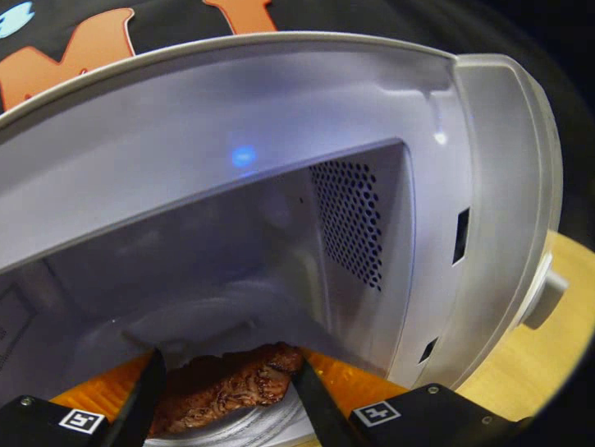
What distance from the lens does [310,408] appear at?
102 mm

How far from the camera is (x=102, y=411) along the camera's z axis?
0.178 feet

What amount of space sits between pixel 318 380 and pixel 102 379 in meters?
0.106

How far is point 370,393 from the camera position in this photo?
9.1cm

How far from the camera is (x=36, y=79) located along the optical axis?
24.3 cm

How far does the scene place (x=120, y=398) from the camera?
67 mm

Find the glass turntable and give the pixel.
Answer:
(227, 442)

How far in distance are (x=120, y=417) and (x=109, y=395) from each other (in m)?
0.020

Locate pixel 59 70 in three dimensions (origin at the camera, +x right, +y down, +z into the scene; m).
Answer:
(-0.419, -0.366, 0.265)

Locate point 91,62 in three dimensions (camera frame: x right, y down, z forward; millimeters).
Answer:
(-355, -375, 297)

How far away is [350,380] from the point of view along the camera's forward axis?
0.104m

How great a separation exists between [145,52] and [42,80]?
226mm

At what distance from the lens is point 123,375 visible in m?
0.087

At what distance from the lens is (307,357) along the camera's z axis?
0.427 feet
